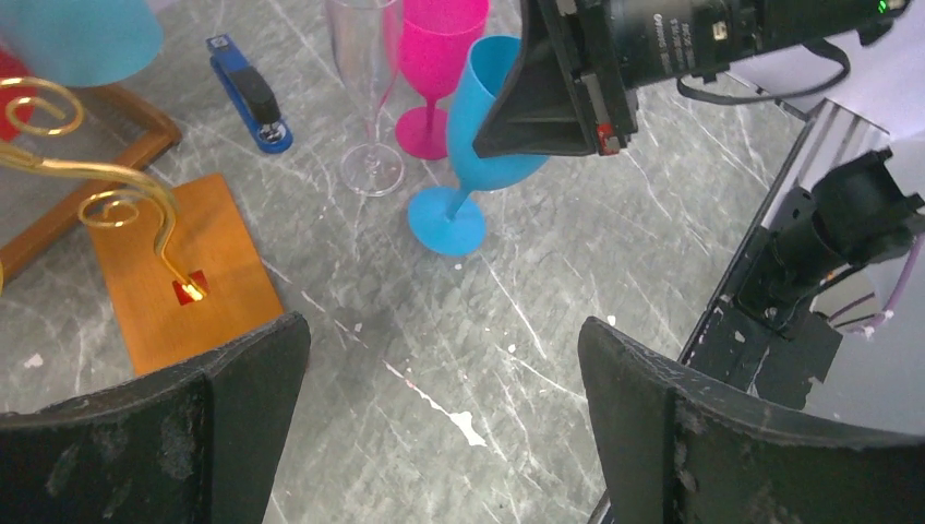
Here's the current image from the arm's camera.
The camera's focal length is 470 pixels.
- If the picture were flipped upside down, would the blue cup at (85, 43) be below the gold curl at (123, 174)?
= yes
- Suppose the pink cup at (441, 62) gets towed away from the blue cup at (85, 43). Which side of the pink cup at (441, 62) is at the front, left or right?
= right
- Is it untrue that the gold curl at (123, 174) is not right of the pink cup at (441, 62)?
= no
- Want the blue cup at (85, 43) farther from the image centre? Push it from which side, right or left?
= right
